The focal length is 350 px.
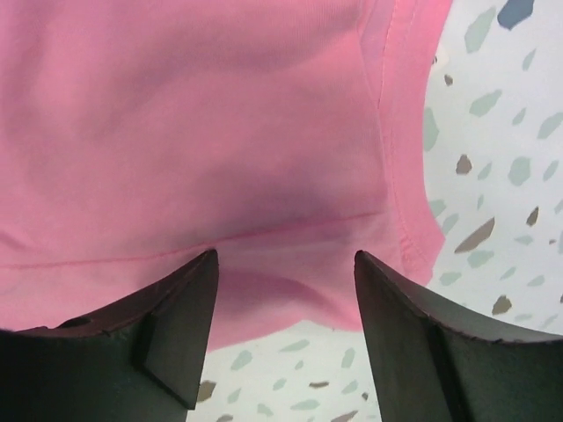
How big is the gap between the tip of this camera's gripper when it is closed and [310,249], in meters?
0.024

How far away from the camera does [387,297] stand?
0.101 m

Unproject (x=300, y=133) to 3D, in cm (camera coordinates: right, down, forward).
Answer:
(0.5, -3.4, 13.9)

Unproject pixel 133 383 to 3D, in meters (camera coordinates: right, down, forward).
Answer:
(-0.032, 0.034, 0.070)

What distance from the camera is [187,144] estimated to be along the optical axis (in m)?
0.131

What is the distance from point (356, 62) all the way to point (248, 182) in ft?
0.206

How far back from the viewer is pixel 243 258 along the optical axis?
0.163 meters

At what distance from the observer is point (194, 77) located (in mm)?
120

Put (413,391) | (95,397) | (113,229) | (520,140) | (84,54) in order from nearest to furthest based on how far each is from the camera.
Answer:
(95,397) → (413,391) → (84,54) → (113,229) → (520,140)

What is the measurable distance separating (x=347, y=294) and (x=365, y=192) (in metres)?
0.063

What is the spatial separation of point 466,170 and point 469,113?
0.094ft

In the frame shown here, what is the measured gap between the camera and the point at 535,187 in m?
0.186

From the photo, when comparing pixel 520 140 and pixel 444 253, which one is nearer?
pixel 520 140

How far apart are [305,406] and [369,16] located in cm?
23.6

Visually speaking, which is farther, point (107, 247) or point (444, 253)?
point (444, 253)

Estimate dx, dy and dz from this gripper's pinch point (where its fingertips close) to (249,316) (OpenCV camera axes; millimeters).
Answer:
(-19, 35, 33)

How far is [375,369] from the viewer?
117 mm

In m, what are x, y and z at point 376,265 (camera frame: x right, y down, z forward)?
(0.031, 0.017, 0.122)

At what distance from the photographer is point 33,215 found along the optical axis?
12.9 centimetres

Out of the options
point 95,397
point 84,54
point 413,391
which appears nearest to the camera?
point 95,397

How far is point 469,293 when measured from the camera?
21.9 centimetres

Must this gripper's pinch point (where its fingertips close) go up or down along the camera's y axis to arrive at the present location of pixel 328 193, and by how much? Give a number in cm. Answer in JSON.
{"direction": "up", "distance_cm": 2.8}

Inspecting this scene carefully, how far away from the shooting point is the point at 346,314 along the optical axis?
0.657 ft

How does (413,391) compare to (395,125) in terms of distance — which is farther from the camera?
(395,125)

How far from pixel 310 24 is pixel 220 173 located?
0.064 meters

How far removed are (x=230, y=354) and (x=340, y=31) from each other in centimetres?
17.0

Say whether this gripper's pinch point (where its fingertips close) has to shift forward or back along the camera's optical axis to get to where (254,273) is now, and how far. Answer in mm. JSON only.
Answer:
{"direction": "forward", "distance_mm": 20}
